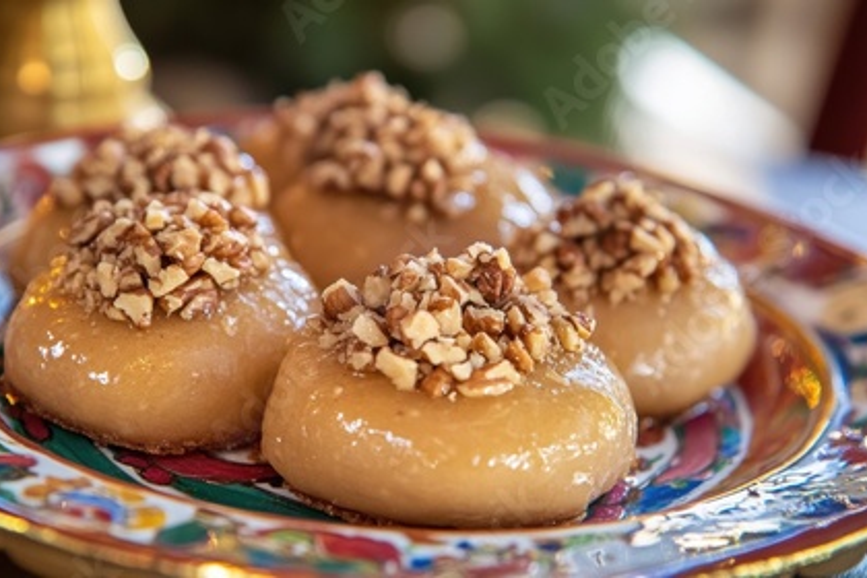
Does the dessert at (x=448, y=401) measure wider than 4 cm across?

Yes.

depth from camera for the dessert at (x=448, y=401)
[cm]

Roughly 34.1 cm.

